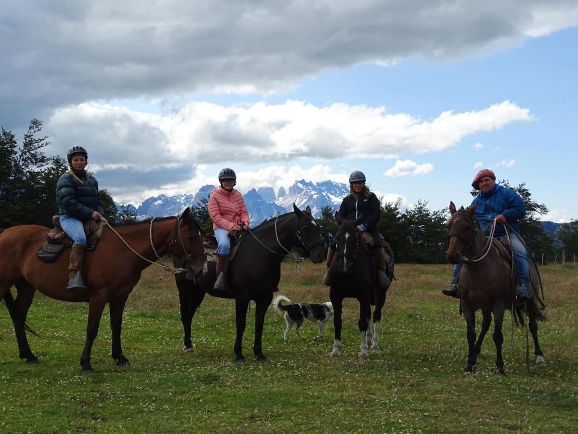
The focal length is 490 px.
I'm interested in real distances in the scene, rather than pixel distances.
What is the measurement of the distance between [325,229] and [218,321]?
49.3m

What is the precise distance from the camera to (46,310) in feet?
58.6

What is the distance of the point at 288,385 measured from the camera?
840cm

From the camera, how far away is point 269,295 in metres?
10.6

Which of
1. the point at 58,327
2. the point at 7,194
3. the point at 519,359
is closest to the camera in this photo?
the point at 519,359

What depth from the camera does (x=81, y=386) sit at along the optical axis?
8.32 meters

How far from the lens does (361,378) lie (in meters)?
8.91

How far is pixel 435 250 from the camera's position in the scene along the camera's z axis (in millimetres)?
59969

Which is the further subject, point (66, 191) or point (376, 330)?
point (376, 330)

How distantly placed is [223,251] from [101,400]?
12.8 ft

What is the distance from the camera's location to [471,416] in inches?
271

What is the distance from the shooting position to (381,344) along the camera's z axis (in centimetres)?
1277

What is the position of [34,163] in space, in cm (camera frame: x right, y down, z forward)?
(-2781, -588, 5416)

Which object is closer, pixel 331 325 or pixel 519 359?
pixel 519 359

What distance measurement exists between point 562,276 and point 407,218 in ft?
106

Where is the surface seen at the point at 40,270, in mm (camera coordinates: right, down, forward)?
(-4866, 1043, 9695)

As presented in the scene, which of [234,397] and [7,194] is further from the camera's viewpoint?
[7,194]

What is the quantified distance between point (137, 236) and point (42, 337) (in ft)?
17.5

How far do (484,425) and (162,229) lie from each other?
6607 millimetres

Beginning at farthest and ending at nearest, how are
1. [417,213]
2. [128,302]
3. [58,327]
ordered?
1. [417,213]
2. [128,302]
3. [58,327]

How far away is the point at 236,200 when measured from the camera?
37.4 feet

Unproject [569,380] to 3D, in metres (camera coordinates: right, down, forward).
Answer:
(5.10, 2.98, 9.02)

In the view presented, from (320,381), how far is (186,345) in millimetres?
4226
